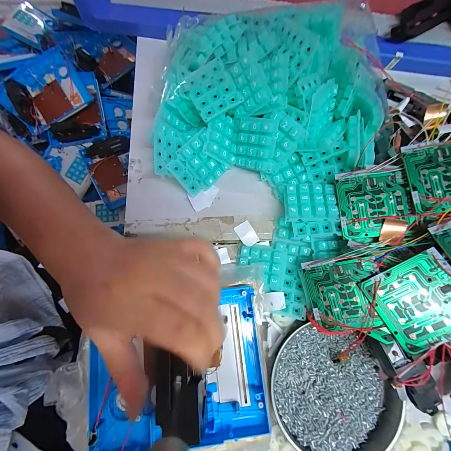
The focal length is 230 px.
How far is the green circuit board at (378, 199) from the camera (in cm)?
24.5
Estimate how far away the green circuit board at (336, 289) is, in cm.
23.9
